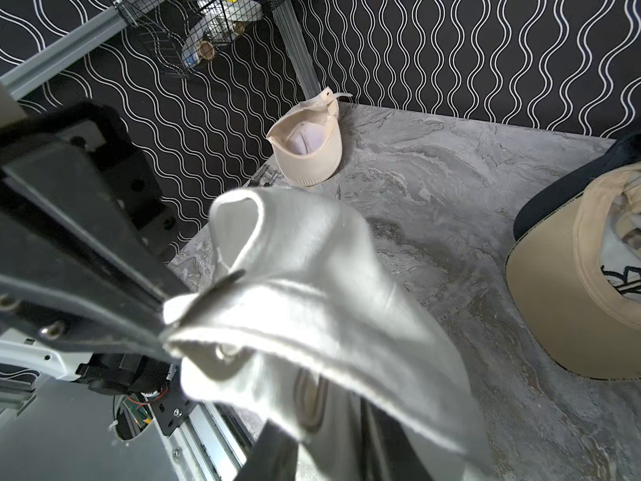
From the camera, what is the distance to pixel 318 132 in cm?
74.0

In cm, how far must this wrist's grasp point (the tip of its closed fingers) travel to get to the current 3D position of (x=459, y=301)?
36.4

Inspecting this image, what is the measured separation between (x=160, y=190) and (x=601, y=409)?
0.460m

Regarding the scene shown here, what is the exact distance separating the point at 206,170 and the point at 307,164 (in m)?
0.288

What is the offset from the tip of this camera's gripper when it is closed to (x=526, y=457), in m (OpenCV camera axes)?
(0.221, 0.173, 0.192)

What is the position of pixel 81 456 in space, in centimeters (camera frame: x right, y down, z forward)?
(-40.1, 34.0, 48.0)

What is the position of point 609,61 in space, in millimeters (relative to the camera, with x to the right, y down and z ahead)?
(455, -261, 394)

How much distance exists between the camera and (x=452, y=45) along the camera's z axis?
0.526m

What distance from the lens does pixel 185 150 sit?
677mm

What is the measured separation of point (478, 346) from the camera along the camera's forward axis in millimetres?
358

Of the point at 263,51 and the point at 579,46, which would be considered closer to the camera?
the point at 579,46

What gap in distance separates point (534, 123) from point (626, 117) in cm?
12.9

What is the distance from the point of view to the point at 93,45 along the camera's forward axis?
1.592 ft

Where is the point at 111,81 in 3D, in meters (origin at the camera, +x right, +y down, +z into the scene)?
(-0.406, -0.288, 0.537)

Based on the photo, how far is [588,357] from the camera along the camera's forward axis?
28.1 centimetres

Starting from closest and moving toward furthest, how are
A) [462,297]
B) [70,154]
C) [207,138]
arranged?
[70,154] → [462,297] → [207,138]

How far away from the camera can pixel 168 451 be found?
1.423 ft

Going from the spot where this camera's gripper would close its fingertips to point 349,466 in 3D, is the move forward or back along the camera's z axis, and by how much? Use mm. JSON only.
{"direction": "back", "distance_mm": 24}

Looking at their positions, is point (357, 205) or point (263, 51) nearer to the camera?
point (357, 205)

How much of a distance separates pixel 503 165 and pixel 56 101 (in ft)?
2.698

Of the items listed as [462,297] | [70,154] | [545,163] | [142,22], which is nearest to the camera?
[70,154]

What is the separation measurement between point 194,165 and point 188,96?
0.492 ft

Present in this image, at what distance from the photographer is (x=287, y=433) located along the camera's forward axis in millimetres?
68

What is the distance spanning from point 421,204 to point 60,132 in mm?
504

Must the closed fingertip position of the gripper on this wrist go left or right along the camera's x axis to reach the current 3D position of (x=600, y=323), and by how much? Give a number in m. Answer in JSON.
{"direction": "right", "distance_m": 0.302}

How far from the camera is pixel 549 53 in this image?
0.434 meters

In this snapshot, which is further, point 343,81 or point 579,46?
point 343,81
